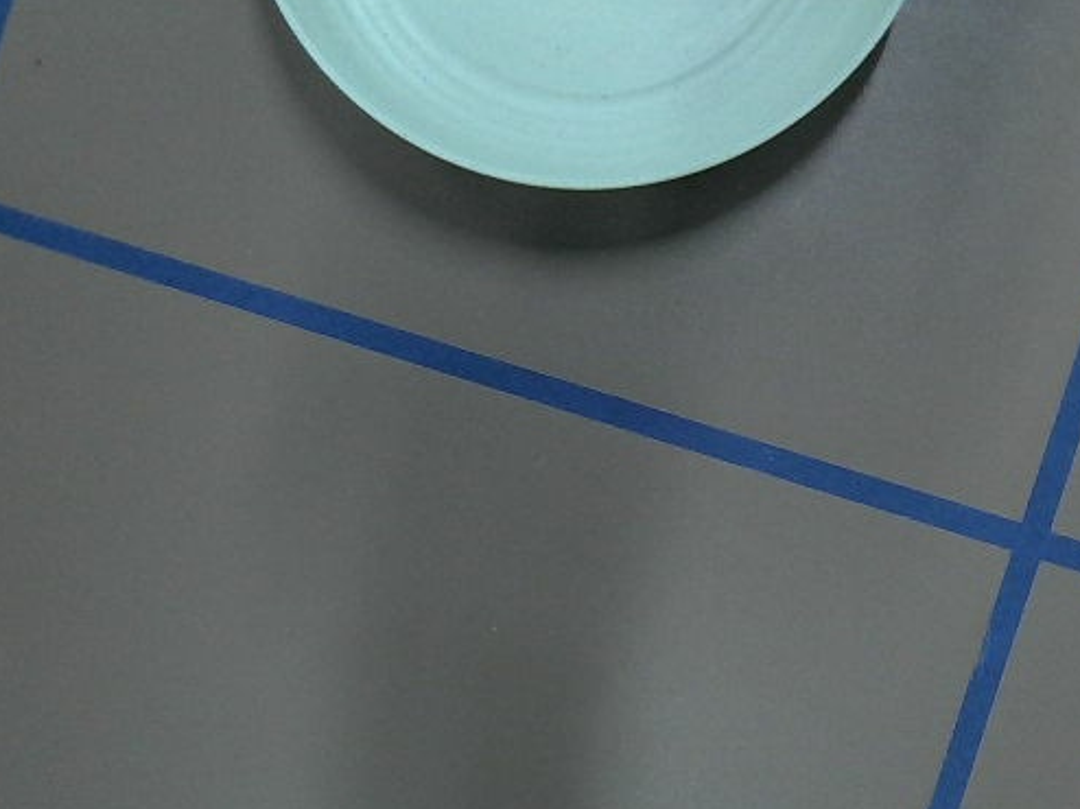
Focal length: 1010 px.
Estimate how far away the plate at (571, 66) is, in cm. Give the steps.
True size ≈ 17.2 cm
Edges: (322, 66), (855, 66)
Size in pixels = 855 - 322 = 533 px
Depth = focal length * true size / size in pixels = 1010 * 17.2 / 533 = 32.6 cm
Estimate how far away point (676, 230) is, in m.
0.352
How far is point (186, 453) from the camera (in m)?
0.359
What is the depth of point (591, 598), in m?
0.355
